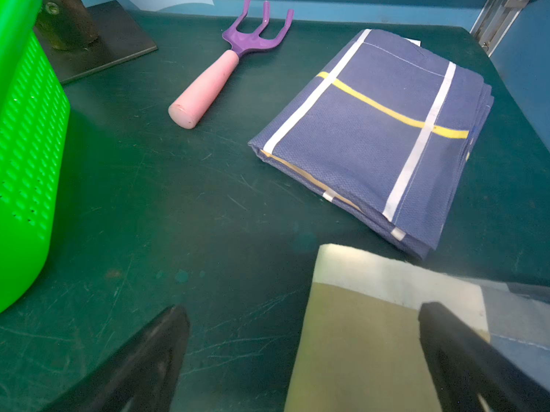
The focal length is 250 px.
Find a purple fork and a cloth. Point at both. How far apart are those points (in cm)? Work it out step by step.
Purple fork: pixel (189, 107), depth ≈ 23.3 cm
Cloth: pixel (373, 136), depth ≈ 24.2 cm
Gap across the image ≈ 17.7 cm
Depth gap = 24.2 - 23.3 = 0.9 cm
Distance = √(gap across the image² + depth gap²) = √(17.7² + 0.9²) = 17.7 cm
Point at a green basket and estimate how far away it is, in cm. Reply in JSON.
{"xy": [10, 179], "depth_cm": 14.7}
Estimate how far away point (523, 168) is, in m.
0.237
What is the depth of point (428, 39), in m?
0.366
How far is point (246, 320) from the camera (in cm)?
15.9
